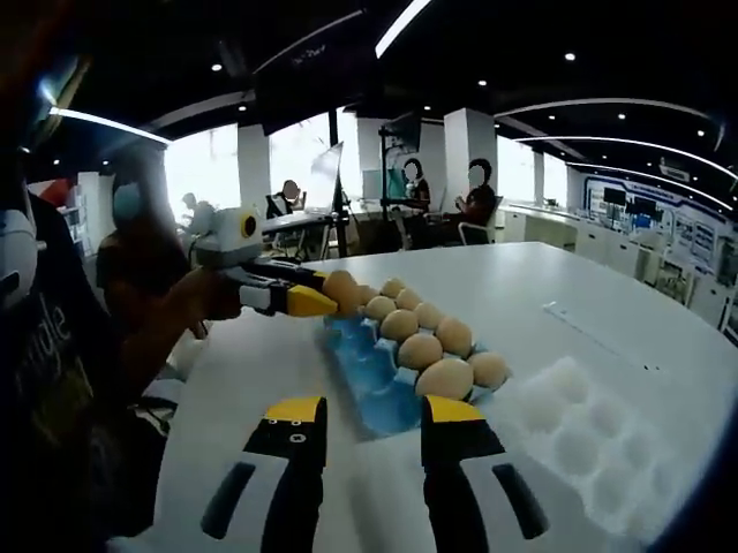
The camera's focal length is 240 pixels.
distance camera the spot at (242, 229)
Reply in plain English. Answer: That's 23.9 cm.
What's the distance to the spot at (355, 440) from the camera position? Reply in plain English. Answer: It's roughly 17.9 cm from the lens.
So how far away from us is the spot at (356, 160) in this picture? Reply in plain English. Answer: Around 434.0 cm.
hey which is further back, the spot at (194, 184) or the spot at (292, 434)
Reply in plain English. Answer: The spot at (194, 184) lies farther out.
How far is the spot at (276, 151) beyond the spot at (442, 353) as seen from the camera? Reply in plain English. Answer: 371.5 cm behind.
